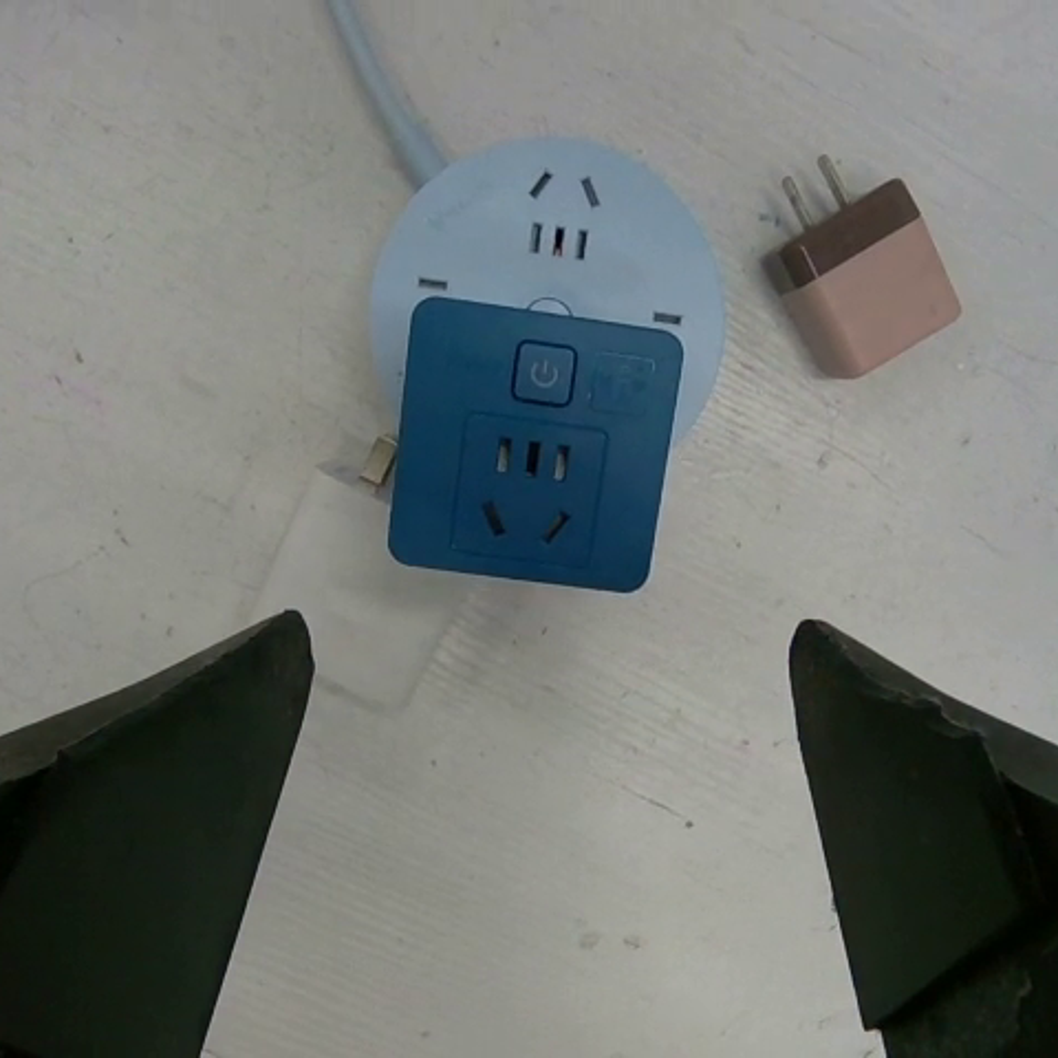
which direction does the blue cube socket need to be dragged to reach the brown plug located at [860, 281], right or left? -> Right
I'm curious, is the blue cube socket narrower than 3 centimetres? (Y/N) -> N
